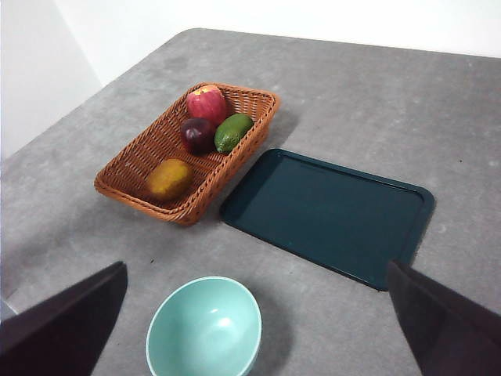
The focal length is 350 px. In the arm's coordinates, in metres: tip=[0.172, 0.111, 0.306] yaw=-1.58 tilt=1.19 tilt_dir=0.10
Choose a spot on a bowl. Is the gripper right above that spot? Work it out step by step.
Bowl: at (203, 328)
Going straight down, the gripper lands: below the image
Gap right in the image: about -0.128 m
Gap up in the image: about 0.111 m
Image right, in the arm's axes = (cos(yaw), sin(yaw)) = (cos(-1.58), sin(-1.58)) = (-0.009, -1.000)
Image up, in the arm's axes = (-sin(yaw), cos(yaw)) = (1.000, -0.009)
Move = gap right * image right + gap up * image up = -0.128 * (-0.009, -1.000) + 0.111 * (1.000, -0.009) = (0.112, 0.127) m
Goal = tip + move = (0.172, 0.111) + (0.112, 0.127) = (0.284, 0.238) m
Length of the move = sqrt(0.112^2 + 0.127^2) = 0.169 m
Lined up (within 0.02 m)? 0.169 >= 0.02, so no
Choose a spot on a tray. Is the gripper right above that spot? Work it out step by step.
Tray: at (329, 215)
Going straight down, the gripper lands: below the image
Gap right in the image: about 0.035 m
Gap up in the image: about 0.251 m
Image right, in the arm's axes = (cos(yaw), sin(yaw)) = (cos(-1.58), sin(-1.58)) = (-0.009, -1.000)
Image up, in the arm's axes = (-sin(yaw), cos(yaw)) = (1.000, -0.009)
Move = gap right * image right + gap up * image up = 0.035 * (-0.009, -1.000) + 0.251 * (1.000, -0.009) = (0.251, -0.037) m
Goal = tip + move = (0.172, 0.111) + (0.251, -0.037) = (0.423, 0.074) m
Length of the move = sqrt(0.251^2 + (-0.037)^2) = 0.254 m
Lined up (within 0.02 m)? 0.254 >= 0.02, so no
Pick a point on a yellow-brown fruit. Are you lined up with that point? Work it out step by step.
Yellow-brown fruit: at (169, 179)
Going straight down, the gripper lands: below the image
Gap right in the image: about -0.187 m
Gap up in the image: about 0.316 m
Image right, in the arm's axes = (cos(yaw), sin(yaw)) = (cos(-1.58), sin(-1.58)) = (-0.009, -1.000)
Image up, in the arm's axes = (-sin(yaw), cos(yaw)) = (1.000, -0.009)
Move = gap right * image right + gap up * image up = -0.187 * (-0.009, -1.000) + 0.316 * (1.000, -0.009) = (0.318, 0.184) m
Goal = tip + move = (0.172, 0.111) + (0.318, 0.184) = (0.490, 0.295) m
Length of the move = sqrt(0.318^2 + 0.184^2) = 0.367 m
Lined up (within 0.02 m)? 0.367 >= 0.02, so no
